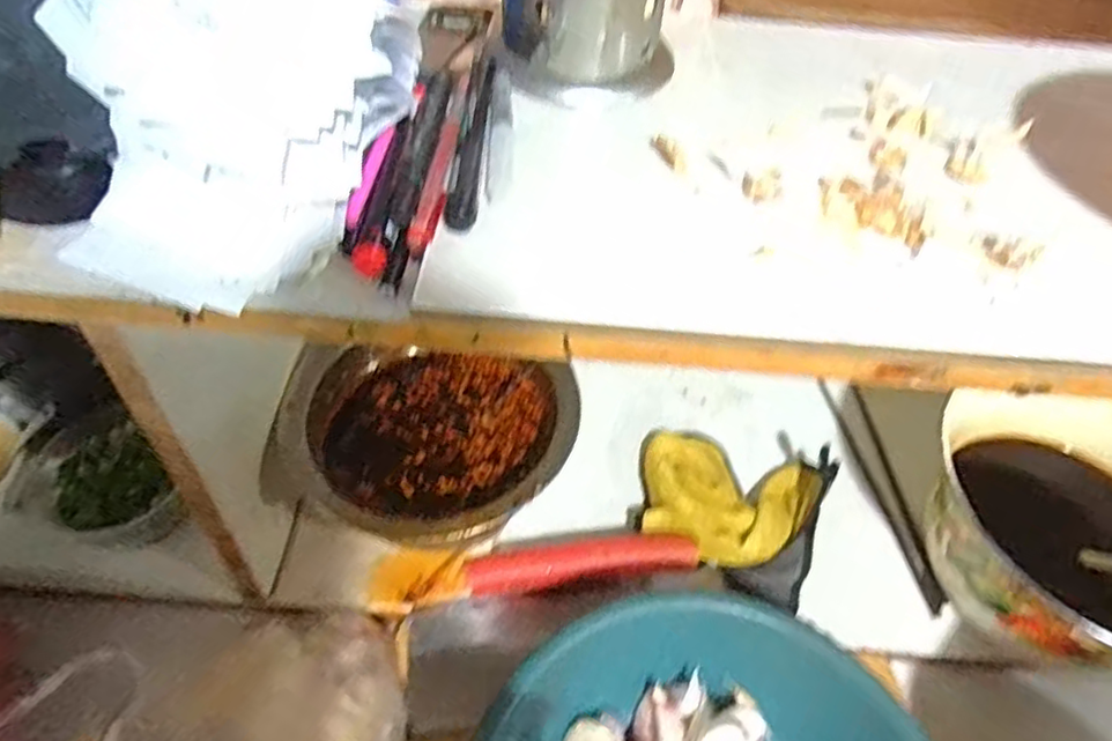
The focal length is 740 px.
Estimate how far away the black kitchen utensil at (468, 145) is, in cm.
39.7
